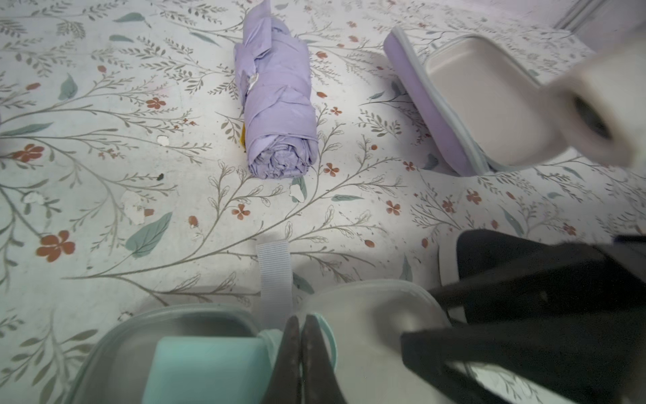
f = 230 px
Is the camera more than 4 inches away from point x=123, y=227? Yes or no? yes
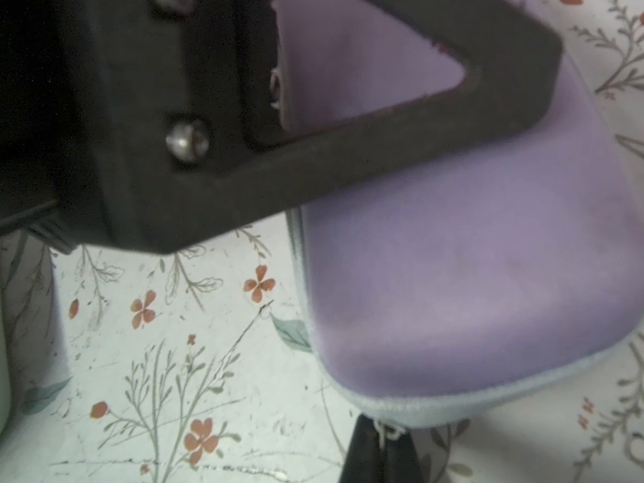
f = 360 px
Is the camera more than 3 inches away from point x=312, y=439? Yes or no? yes
